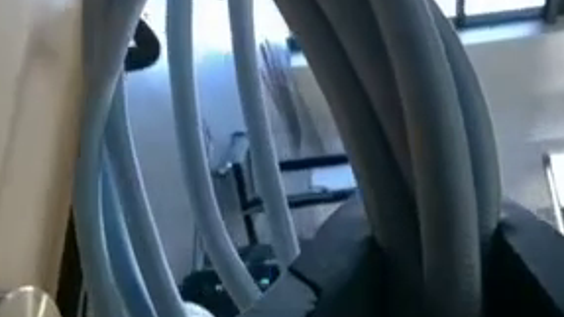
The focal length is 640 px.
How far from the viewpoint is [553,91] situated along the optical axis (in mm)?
5065

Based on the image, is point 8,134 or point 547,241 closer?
point 547,241

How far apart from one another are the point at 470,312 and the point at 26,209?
495mm

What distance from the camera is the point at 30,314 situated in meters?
0.48

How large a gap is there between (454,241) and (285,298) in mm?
24

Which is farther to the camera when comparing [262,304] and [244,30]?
[244,30]

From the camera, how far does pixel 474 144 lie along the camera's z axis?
84 mm

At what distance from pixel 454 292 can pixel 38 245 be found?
0.50 m

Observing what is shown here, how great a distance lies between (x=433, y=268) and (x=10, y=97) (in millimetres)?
496

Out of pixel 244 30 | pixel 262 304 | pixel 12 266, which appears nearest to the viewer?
pixel 262 304

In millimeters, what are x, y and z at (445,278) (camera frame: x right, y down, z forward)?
(21, 15, 80)

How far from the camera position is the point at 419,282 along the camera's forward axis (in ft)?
0.28

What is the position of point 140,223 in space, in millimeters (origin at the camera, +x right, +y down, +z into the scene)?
(-34, 16, 166)

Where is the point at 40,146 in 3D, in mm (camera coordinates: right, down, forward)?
(-192, -11, 550)

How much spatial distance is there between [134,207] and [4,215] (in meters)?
0.37

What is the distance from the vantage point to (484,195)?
85mm

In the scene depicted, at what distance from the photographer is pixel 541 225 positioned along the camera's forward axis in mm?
85

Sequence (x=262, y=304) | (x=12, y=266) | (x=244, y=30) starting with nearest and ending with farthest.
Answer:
(x=262, y=304)
(x=244, y=30)
(x=12, y=266)

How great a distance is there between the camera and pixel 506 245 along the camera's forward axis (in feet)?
0.26

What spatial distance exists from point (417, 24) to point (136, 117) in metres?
0.64

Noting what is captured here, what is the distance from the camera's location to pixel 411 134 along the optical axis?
0.08 meters

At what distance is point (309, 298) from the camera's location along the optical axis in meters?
0.07

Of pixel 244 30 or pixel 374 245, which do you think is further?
pixel 244 30
